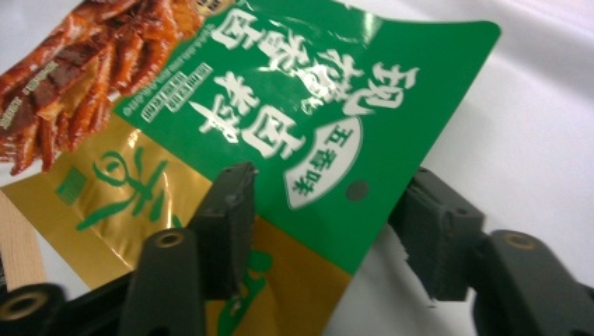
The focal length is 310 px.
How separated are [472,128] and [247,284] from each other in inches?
4.30

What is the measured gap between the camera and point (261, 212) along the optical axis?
0.113 meters

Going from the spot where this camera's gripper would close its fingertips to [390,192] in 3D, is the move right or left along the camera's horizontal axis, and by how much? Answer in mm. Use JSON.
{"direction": "right", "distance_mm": 21}

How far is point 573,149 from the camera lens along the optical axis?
11.8 cm

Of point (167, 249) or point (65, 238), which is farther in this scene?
point (65, 238)

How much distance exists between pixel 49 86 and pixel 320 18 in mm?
142

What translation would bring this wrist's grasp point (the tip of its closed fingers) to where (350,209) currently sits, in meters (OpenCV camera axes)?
(0.009, 0.007, -0.013)

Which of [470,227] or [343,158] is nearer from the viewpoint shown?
[470,227]

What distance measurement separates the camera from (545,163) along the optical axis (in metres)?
0.117

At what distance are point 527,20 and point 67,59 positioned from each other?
236 mm

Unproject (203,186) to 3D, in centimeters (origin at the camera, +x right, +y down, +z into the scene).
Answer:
(-3.7, 0.8, 12.0)

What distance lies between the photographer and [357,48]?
0.134 m

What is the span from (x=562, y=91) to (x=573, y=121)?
0.015 metres

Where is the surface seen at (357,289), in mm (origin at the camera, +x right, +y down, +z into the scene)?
(22, 43, 109)

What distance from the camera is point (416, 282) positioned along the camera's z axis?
106 millimetres

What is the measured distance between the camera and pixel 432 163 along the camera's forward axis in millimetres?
123

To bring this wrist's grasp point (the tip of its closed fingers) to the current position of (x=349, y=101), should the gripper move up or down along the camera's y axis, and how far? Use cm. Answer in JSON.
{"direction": "up", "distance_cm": 3.4}

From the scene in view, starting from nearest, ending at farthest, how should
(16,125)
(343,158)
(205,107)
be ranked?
(343,158), (205,107), (16,125)

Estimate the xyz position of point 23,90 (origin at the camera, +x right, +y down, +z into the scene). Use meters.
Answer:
(-0.146, -0.041, 0.162)

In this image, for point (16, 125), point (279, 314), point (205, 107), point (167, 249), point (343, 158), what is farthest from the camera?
point (16, 125)

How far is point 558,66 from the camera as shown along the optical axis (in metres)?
0.134

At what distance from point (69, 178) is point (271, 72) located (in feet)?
0.335

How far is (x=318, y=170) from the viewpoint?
0.372ft

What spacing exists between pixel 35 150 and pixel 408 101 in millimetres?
171

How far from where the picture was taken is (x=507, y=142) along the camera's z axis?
0.402 ft

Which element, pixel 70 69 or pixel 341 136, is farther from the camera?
pixel 70 69

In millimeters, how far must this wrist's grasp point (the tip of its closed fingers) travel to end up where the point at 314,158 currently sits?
11
